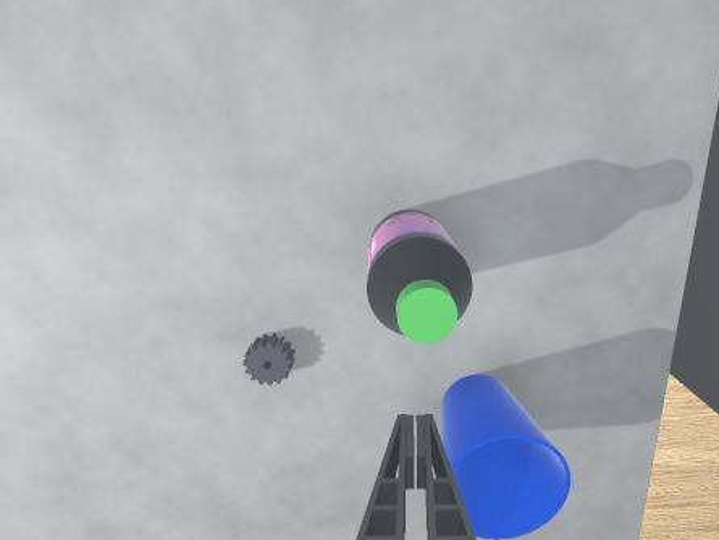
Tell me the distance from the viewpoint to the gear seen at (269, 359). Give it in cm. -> 36
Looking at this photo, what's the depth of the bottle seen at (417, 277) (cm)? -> 24
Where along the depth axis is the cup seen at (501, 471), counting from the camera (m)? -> 0.35
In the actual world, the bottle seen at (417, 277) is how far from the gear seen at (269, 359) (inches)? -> 7
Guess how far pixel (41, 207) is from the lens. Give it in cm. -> 36
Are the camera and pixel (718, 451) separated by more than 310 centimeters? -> No.
